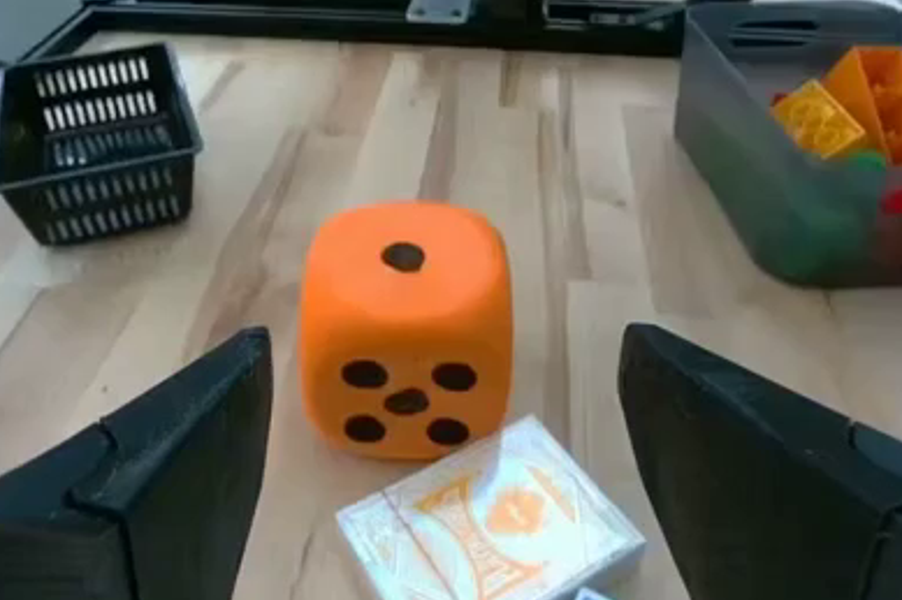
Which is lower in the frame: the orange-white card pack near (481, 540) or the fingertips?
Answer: the orange-white card pack near (481, 540)
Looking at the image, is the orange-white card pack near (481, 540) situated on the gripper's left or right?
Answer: right
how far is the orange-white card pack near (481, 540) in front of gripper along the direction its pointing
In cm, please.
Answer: 11.4 centimeters
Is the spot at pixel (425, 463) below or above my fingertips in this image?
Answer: below
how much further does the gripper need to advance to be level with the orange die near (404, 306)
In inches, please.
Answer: 5.8 inches
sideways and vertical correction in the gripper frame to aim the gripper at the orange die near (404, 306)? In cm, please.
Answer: 0.3 centimeters to the left; 6.4 centimeters down
